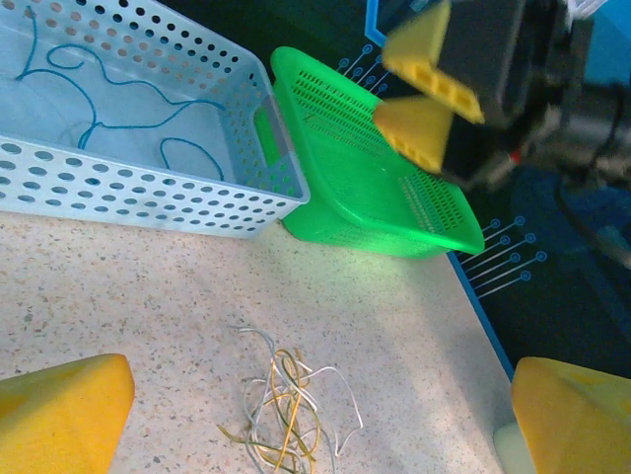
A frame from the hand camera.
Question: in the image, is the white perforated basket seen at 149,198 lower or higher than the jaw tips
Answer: Higher

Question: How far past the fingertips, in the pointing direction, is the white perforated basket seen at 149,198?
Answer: 19.2 centimeters

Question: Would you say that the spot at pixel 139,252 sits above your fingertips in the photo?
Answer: Yes

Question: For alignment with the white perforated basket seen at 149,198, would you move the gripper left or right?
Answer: Left

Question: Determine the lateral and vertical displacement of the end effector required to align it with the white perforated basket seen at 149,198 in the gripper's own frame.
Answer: 12.6 centimeters to the left; 3.0 centimeters down

